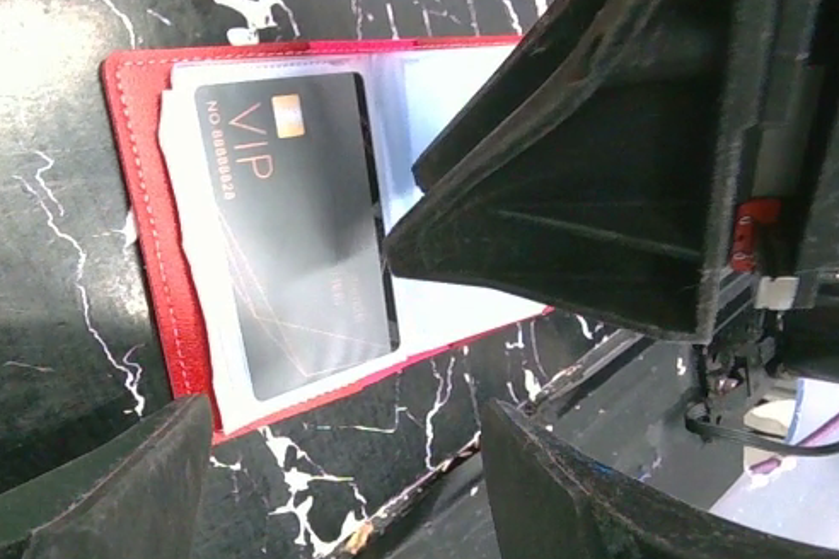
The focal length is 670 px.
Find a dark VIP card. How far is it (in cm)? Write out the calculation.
Location: (287, 140)
Edge pixels: (276, 79), (330, 374)
Span in pixels = sqrt((330 - 276)**2 + (374 - 79)**2) = 300 px
Physical span ~ 8.5 cm
Distance from the camera = focal length * physical span / span in pixels = 670 * 8.5 / 300 = 19.0 cm
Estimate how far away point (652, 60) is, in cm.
11.0
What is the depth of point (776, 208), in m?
0.136
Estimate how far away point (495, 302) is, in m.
0.244
